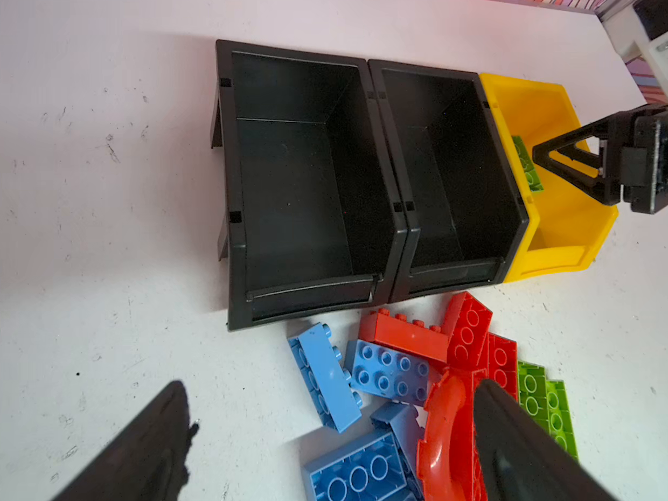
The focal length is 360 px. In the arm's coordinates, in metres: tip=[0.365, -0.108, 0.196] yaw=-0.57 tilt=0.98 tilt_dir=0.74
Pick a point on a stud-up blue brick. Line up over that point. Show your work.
Stud-up blue brick: at (337, 401)
Spot straight below the gripper: (232, 394)
Gap right in the image ~ 0.068 m
Gap up in the image ~ -0.004 m
Image right, in the arm's axes = (cos(yaw), sin(yaw)) = (cos(-0.57), sin(-0.57)) = (0.842, -0.540)
Image up, in the arm's axes = (-sin(yaw), cos(yaw)) = (0.540, 0.842)
Move = gap right * image right + gap up * image up = 0.068 * (0.842, -0.540) + (-0.004) * (0.540, 0.842) = (0.055, -0.040) m
Target = tip + move = (0.365, -0.108) + (0.055, -0.040) = (0.420, -0.148) m
Distance to move = sqrt(0.055**2 + (-0.040)**2) = 0.068 m
Lined up to begin with (within 0.02 m)? 0.068 >= 0.02, so no
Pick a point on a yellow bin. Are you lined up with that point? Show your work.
Yellow bin: at (571, 222)
Spot straight below the gripper: (232, 394)
Gap right in the image ~ 0.333 m
Gap up in the image ~ 0.154 m
Image right, in the arm's axes = (cos(yaw), sin(yaw)) = (cos(-0.57), sin(-0.57)) = (0.842, -0.540)
Image up, in the arm's axes = (-sin(yaw), cos(yaw)) = (0.540, 0.842)
Move = gap right * image right + gap up * image up = 0.333 * (0.842, -0.540) + 0.154 * (0.540, 0.842) = (0.364, -0.050) m
Target = tip + move = (0.365, -0.108) + (0.364, -0.050) = (0.729, -0.158) m
Distance to move = sqrt(0.364**2 + (-0.050)**2) = 0.367 m
Lined up (within 0.02 m)? 0.367 >= 0.02, so no
